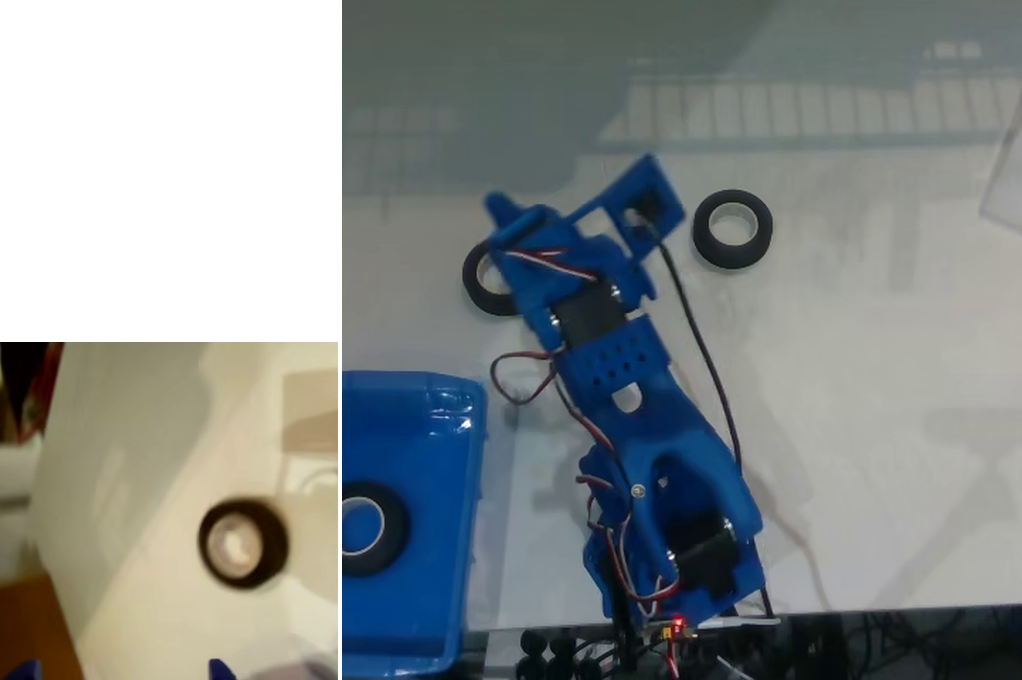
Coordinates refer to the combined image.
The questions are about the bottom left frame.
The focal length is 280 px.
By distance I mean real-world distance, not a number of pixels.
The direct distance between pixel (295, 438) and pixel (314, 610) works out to 131 mm.
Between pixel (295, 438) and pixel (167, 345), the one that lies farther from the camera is pixel (167, 345).
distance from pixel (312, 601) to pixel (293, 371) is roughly 167 mm
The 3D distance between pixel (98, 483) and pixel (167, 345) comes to 210 mm.
